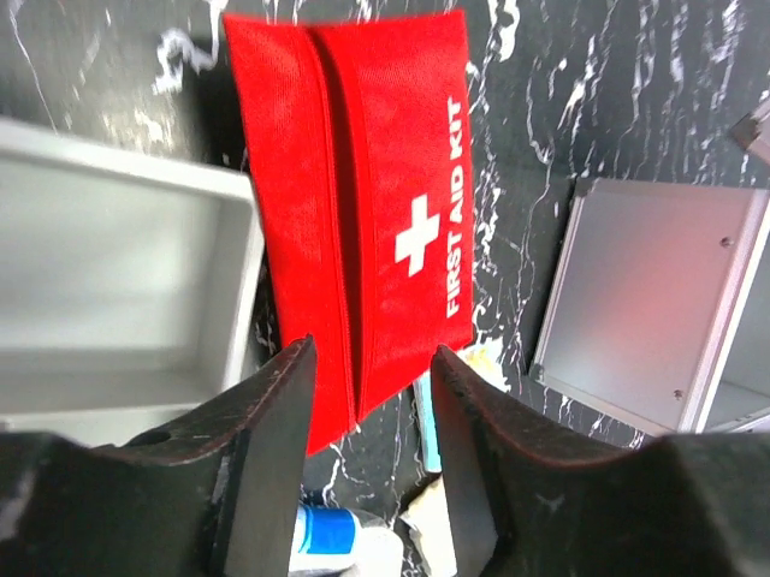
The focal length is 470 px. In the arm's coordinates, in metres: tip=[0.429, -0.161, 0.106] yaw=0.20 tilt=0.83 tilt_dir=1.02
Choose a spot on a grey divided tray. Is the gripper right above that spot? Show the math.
Grey divided tray: at (132, 251)
Going straight down, the gripper lands at: (293, 307)
Offset right in the image ≈ -0.049 m
Offset up in the image ≈ 0.023 m
Image right, in the arm's axes = (cos(yaw), sin(yaw)) = (cos(0.20), sin(0.20)) = (0.980, 0.199)
Image up, in the arm's axes = (-sin(yaw), cos(yaw)) = (-0.199, 0.980)
Move = offset right × image right + offset up × image up = -0.049 × (0.980, 0.199) + 0.023 × (-0.199, 0.980) = (-0.053, 0.013) m
Goal = tip + move = (0.429, -0.161) + (-0.053, 0.013) = (0.376, -0.148) m
Distance to move = √((-0.053)² + 0.013²) = 0.055 m
Lined up (within 0.02 m)? 0.055 ≥ 0.02, so no
